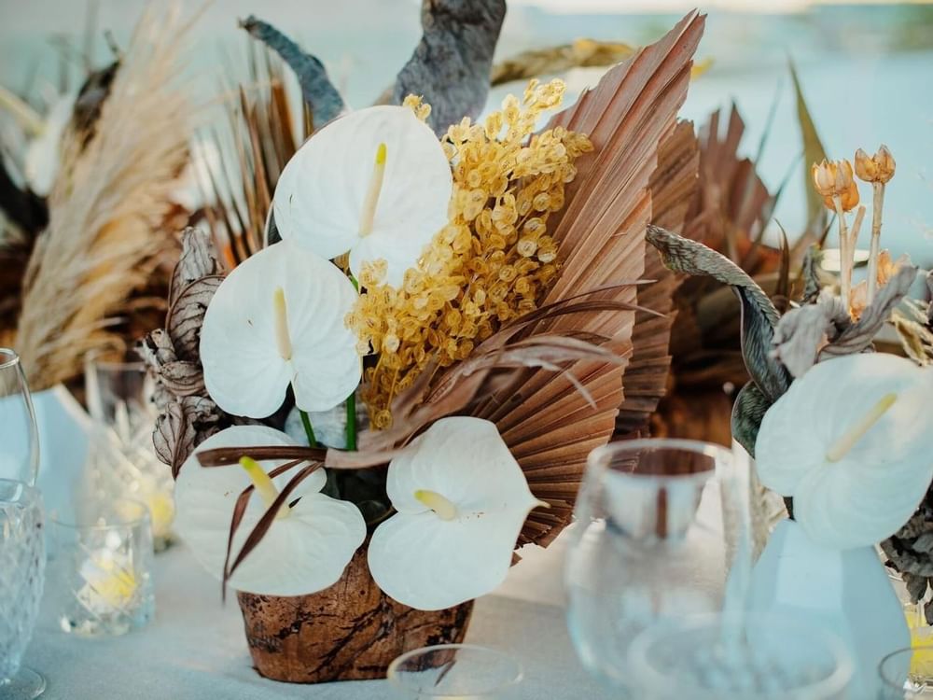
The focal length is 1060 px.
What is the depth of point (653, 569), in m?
0.42
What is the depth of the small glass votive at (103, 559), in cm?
68.5
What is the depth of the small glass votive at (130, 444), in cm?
92.7
